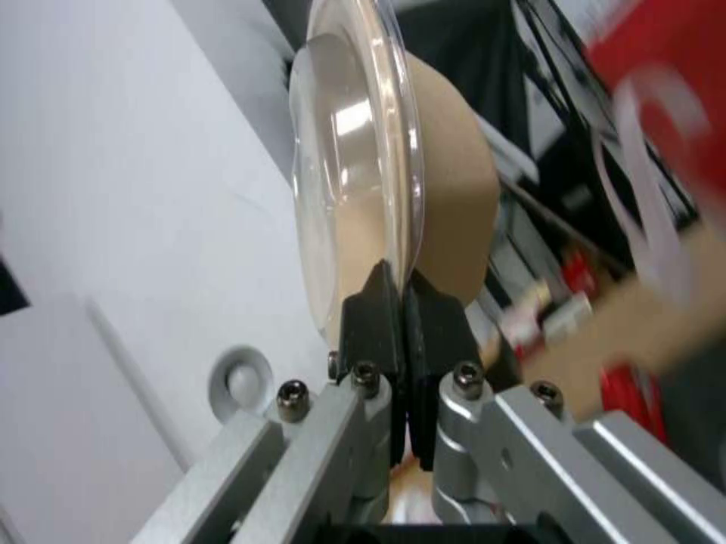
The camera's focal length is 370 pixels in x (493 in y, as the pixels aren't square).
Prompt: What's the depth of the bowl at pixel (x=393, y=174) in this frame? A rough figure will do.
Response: ~13 cm

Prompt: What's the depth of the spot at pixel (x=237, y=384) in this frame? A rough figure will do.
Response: ~73 cm

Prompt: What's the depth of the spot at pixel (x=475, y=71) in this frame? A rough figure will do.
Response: ~118 cm

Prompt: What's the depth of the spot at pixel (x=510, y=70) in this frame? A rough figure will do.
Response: ~117 cm

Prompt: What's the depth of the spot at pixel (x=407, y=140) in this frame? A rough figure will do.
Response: ~13 cm

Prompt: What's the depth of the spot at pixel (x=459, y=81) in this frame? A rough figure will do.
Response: ~118 cm

